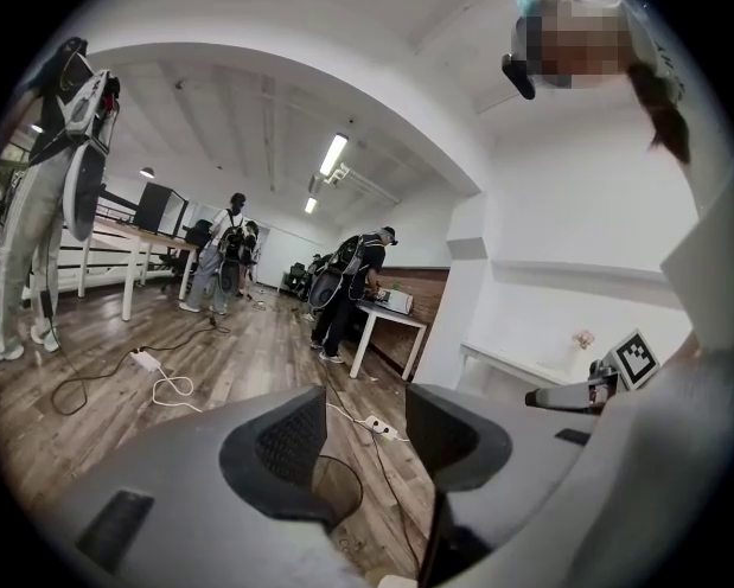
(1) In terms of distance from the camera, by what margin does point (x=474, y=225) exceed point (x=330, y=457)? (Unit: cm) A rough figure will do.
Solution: 72 cm
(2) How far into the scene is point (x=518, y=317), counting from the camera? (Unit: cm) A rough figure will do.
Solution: 118 cm
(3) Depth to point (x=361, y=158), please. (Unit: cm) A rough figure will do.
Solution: 283 cm
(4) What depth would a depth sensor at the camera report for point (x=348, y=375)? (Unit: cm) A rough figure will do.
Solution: 173 cm
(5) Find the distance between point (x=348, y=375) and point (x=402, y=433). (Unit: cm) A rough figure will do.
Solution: 83 cm
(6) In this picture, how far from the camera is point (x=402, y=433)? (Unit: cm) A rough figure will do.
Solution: 104 cm
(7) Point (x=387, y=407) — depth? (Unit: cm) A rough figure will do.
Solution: 134 cm
